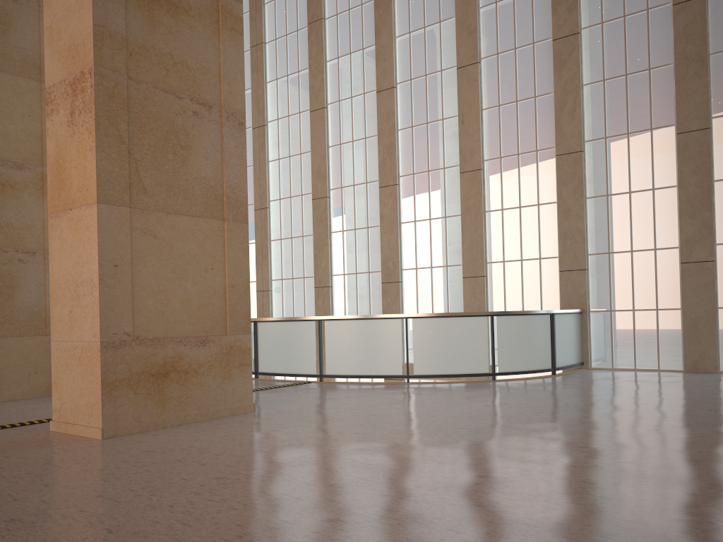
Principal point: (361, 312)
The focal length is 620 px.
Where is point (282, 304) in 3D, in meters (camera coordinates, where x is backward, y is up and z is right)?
(-26.03, 0.31, -3.28)

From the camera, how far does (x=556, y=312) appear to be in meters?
16.8

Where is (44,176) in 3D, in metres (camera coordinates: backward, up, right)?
(-15.28, 3.32, -7.75)

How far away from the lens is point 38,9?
602 inches

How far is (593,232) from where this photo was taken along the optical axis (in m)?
18.4

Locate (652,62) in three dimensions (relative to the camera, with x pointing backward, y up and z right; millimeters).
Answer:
(-17397, 6950, 8090)

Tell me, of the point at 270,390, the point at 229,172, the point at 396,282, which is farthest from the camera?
the point at 396,282

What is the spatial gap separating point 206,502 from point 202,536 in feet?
3.18

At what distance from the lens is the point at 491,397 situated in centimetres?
1274

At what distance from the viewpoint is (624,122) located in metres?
17.8

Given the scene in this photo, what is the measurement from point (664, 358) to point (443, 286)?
288 inches

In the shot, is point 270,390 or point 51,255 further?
point 270,390

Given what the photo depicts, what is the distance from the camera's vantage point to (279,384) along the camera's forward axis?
16516mm

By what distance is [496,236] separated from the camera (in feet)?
66.4

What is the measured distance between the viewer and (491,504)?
561 centimetres

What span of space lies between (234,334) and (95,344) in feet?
8.54

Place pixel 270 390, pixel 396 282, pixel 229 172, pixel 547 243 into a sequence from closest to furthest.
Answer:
pixel 229 172, pixel 270 390, pixel 547 243, pixel 396 282

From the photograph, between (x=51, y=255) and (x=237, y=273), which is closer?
(x=51, y=255)

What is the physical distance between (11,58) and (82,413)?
998 centimetres

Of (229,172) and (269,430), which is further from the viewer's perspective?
(229,172)

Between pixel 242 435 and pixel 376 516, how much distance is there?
4.36 metres

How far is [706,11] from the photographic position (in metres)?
16.4

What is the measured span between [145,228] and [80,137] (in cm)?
164
